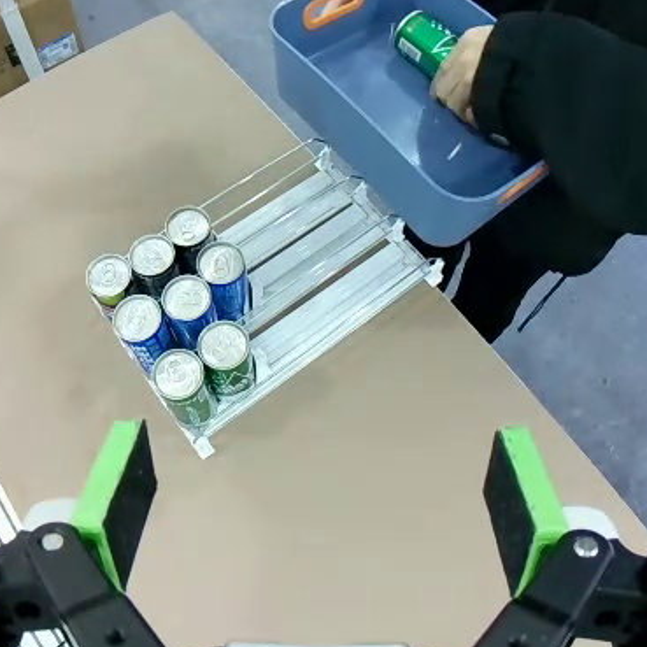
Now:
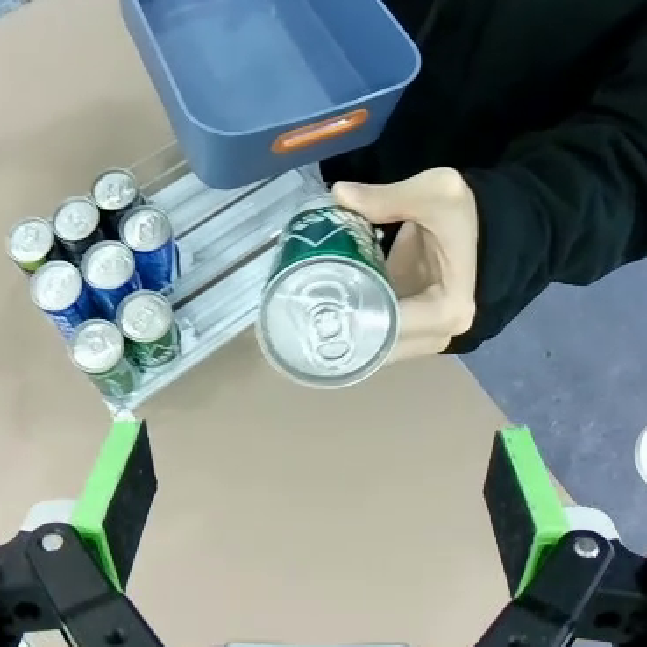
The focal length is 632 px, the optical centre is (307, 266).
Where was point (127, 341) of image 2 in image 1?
[207, 369]
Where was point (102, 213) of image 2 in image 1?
[177, 249]
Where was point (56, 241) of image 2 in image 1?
[134, 276]
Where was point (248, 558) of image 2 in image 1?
[323, 577]
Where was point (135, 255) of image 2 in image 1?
[212, 287]
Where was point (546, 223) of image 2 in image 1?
moved
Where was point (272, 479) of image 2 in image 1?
[346, 501]
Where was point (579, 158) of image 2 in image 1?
moved
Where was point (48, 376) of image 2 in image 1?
[125, 406]
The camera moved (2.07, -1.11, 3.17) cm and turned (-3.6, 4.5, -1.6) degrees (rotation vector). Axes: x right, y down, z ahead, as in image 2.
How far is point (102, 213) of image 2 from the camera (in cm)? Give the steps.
Match in image 1: (177, 249)
Lens distortion: too large to triangulate
Estimated depth ≈ 64.7 cm
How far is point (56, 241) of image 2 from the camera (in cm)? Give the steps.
Match in image 1: (134, 276)
Lens distortion: too large to triangulate
Estimated depth ≈ 63.0 cm
